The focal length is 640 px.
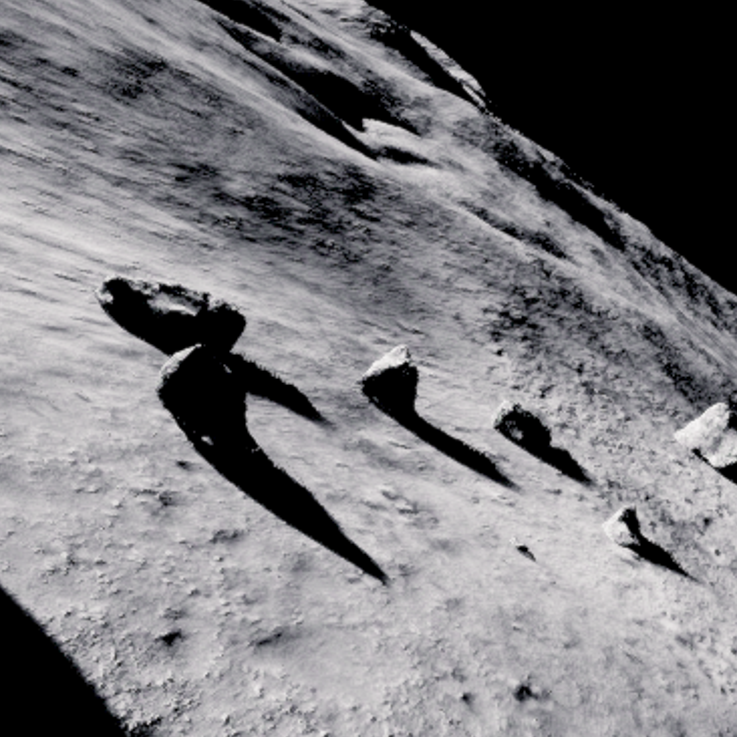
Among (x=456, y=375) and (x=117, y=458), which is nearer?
(x=117, y=458)

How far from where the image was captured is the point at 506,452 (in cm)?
2634

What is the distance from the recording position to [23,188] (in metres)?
24.7

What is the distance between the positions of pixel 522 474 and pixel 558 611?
1145 cm

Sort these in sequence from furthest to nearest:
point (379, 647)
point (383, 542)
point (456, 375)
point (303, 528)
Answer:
point (456, 375) → point (383, 542) → point (303, 528) → point (379, 647)

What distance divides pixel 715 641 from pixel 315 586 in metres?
13.8

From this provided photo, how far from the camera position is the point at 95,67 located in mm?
45478

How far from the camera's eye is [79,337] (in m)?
14.9

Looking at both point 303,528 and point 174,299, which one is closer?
point 303,528

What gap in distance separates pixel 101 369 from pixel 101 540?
605 cm

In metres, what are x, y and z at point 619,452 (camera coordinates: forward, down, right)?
(38.30, 5.29, 15.82)

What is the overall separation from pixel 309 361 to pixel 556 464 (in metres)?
12.3

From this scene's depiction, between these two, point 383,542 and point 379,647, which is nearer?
point 379,647

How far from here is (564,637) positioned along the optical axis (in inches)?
476

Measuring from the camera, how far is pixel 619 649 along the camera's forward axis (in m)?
12.9

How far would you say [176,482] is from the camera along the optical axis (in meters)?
10.4

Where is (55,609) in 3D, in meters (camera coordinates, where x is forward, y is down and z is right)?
(7.04, 2.46, -3.09)

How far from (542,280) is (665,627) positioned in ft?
200

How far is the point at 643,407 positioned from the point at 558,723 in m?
49.5

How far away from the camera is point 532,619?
39.8 ft

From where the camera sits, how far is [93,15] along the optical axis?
183 ft

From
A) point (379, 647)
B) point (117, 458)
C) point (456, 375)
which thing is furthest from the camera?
point (456, 375)

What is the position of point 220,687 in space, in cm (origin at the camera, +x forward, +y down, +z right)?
(703, 339, -151)
